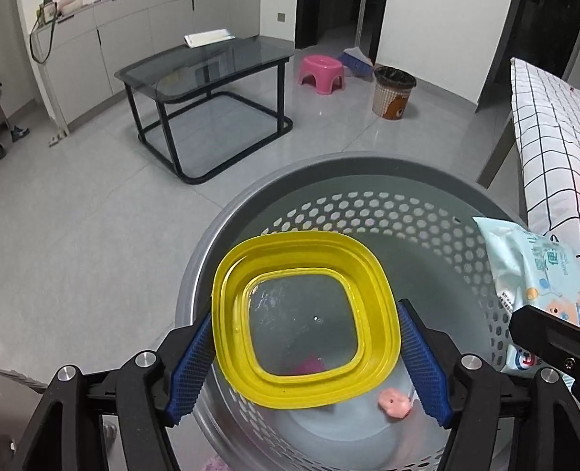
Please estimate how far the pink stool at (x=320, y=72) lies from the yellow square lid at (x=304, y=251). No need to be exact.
Straight line: 187 cm.
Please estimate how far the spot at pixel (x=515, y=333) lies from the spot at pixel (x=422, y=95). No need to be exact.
Straight line: 226 cm.
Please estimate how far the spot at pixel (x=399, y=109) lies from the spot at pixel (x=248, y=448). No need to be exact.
Straight line: 179 cm.
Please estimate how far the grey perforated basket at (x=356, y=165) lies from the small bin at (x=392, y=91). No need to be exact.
Straight line: 153 cm.
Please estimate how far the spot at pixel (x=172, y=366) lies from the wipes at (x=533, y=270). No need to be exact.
Straight line: 15 cm.
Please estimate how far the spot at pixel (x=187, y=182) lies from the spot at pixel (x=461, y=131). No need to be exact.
Straight line: 166 cm.
